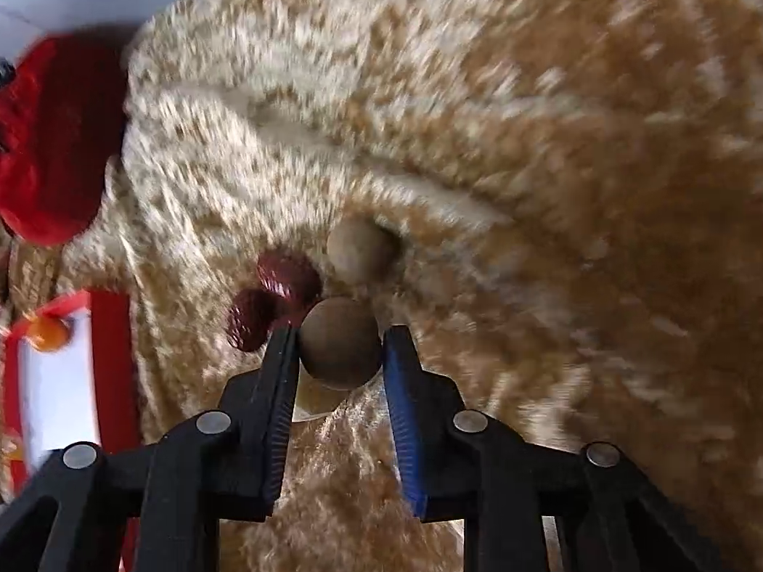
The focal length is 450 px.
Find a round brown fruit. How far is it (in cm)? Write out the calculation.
Pixel: (342, 342)
Opposite edges: (335, 298), (346, 392)
Size in the image = √((346 - 335)² + (392 - 298)²) = 95 px
True size ≈ 2.5 cm
Distance from the camera = focal length × true size / size in the image = 450 × 2.5 / 95 = 11.8 cm
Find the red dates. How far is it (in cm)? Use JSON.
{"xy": [279, 287], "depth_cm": 16.8}
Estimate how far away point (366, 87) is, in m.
0.163
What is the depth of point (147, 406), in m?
0.227
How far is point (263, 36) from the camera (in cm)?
21.0
